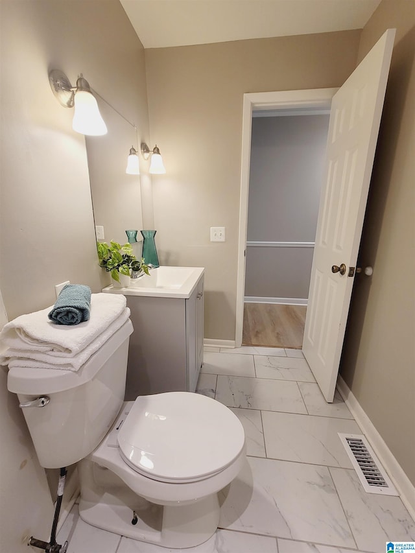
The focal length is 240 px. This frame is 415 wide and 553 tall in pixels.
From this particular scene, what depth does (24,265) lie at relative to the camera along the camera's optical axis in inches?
30.1

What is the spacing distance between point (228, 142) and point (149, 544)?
2.24 meters

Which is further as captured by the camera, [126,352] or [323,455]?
[323,455]

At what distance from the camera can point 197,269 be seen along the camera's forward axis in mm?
1665

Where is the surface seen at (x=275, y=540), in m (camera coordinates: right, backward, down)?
(0.26, -0.91, 1.02)

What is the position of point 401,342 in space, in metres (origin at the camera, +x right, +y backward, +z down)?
(0.90, -1.10, 0.31)

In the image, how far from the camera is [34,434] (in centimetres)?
70

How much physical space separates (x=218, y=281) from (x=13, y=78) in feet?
5.37

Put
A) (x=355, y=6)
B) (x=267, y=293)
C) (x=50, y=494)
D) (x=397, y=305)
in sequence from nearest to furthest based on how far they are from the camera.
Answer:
(x=50, y=494) < (x=397, y=305) < (x=355, y=6) < (x=267, y=293)

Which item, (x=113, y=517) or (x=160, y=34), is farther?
(x=160, y=34)

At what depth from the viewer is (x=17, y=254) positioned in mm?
741

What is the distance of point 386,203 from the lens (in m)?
1.25

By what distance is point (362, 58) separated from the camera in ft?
4.98

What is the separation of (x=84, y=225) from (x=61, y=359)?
64cm

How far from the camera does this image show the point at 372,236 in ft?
4.55

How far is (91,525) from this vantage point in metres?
0.95

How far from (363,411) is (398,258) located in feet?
3.01

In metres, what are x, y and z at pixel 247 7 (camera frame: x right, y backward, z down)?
(0.23, -1.37, -1.56)

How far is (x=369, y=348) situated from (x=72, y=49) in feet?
6.71

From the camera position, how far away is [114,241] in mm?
1346

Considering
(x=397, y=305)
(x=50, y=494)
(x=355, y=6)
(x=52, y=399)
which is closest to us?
(x=52, y=399)

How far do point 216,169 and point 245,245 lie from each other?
63 cm

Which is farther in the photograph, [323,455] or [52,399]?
[323,455]
